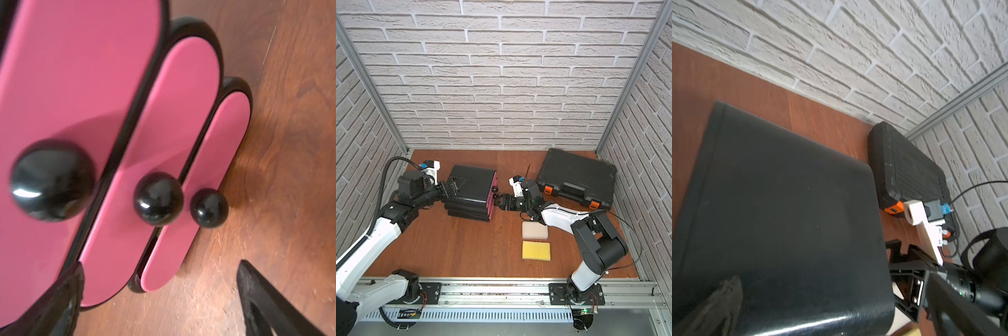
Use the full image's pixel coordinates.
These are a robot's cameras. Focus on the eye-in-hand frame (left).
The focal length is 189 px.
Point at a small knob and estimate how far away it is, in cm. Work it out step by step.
Pixel: (209, 208)
Edge pixels: (190, 208), (228, 208)
Span in pixels = 228 − 190 = 38 px
True span ≈ 2.9 cm
Depth = focal length × true span / span in pixels = 189 × 2.9 / 38 = 14.4 cm
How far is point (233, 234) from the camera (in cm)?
16.5
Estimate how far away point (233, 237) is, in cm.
16.4
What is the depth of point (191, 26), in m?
0.100
